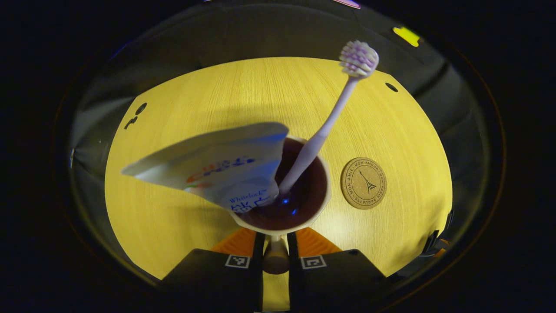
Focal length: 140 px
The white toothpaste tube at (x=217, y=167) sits 4.7 cm from the camera.
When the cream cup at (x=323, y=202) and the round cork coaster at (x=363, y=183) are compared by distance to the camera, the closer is the cream cup.
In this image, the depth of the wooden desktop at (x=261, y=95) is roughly 25.1 cm.
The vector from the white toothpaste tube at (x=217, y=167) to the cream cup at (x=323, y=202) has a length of 7.5 cm.
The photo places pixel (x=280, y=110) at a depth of 23.8 cm.
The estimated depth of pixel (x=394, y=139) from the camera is 22.0 cm.
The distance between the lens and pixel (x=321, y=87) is 26.4 cm.
